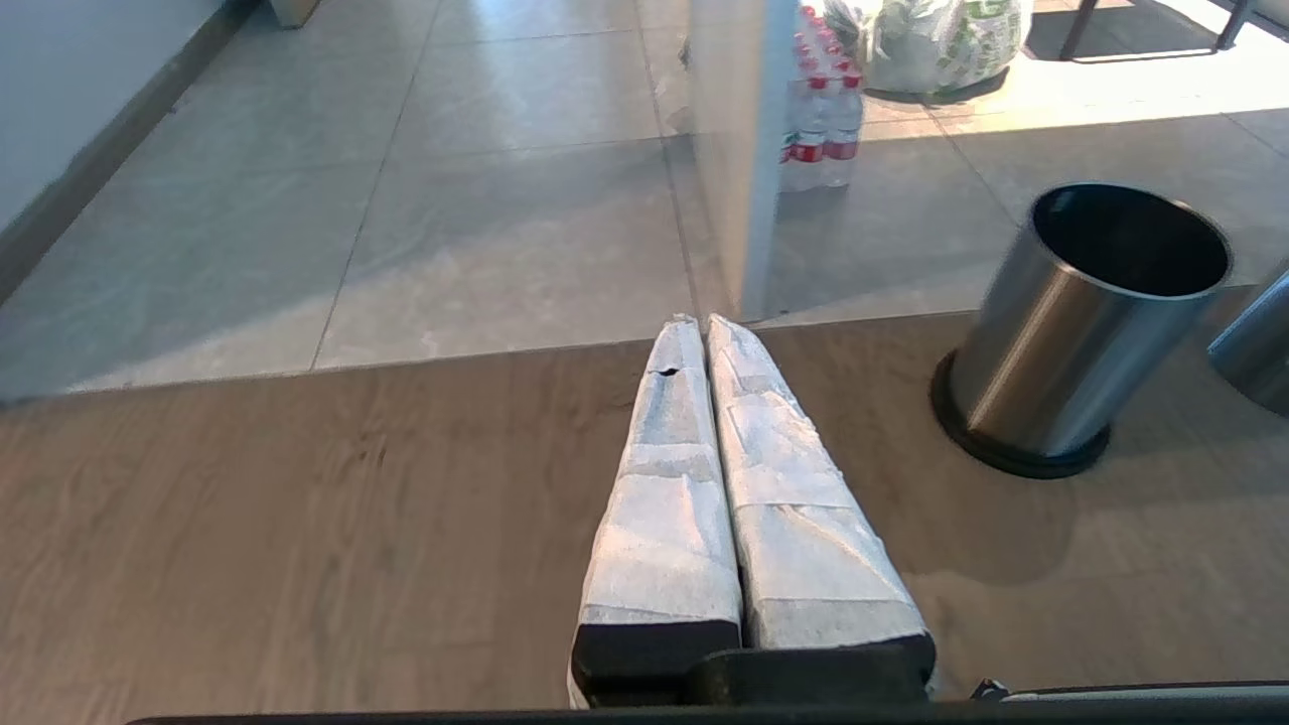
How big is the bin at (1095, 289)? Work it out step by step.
Actual size ~ 36.1 cm
Edges: (980, 459), (1159, 196)
Size in pixels = sqrt((1159 - 980)**2 + (459 - 196)**2) = 318 px
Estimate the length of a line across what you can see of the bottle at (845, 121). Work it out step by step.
Actual size ~ 20.5 cm
Edges: (836, 186), (852, 73)
Size in pixels = sqrt((852 - 836)**2 + (186 - 73)**2) = 114 px
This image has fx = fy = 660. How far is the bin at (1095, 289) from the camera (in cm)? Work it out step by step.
Depth = focal length * actual size / size in pixels = 660 * 36.1 / 318 = 74.9 cm
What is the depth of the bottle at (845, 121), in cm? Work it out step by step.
Depth = focal length * actual size / size in pixels = 660 * 20.5 / 114 = 118.7 cm
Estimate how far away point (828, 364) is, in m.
0.980
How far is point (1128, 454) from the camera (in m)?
0.852
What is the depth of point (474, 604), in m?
0.754
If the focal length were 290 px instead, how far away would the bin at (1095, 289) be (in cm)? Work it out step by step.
Depth = focal length * actual size / size in pixels = 290 * 36.1 / 318 = 32.9 cm
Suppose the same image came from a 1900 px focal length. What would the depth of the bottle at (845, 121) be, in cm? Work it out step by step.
Depth = focal length * actual size / size in pixels = 1900 * 20.5 / 114 = 341.7 cm
